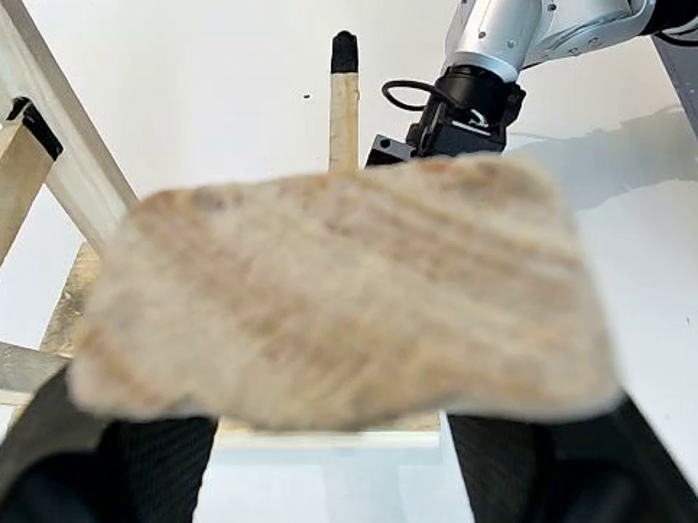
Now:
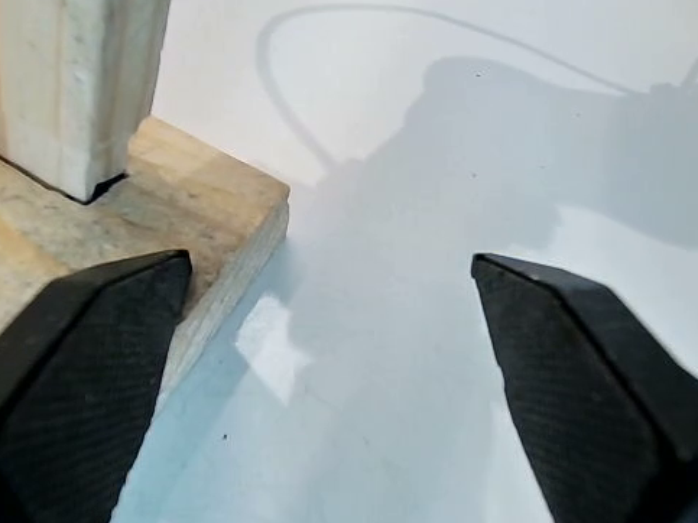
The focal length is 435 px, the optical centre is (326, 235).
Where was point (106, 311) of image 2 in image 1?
on the gripper
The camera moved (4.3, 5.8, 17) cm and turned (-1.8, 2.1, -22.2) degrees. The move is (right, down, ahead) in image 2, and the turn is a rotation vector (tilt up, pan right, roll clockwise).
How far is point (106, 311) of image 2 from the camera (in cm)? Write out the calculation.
Same point in image 1: it moves with the camera, so can't triangulate
Estimated depth ≈ 6.8 cm
